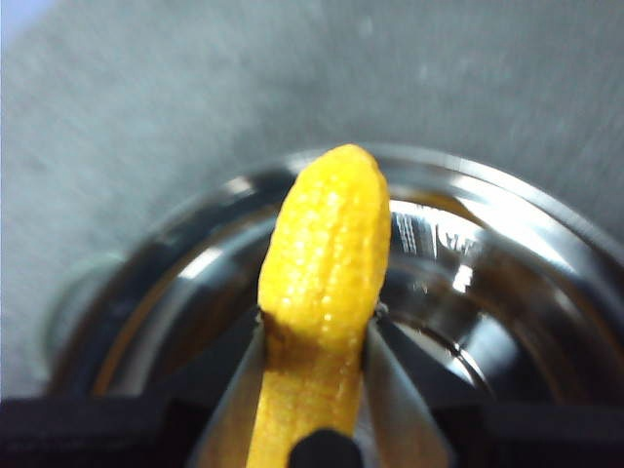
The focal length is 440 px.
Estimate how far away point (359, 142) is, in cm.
34.8
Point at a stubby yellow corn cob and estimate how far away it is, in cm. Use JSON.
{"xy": [323, 262], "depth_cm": 11.3}
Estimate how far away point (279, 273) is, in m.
0.119
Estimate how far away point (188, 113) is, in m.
0.411
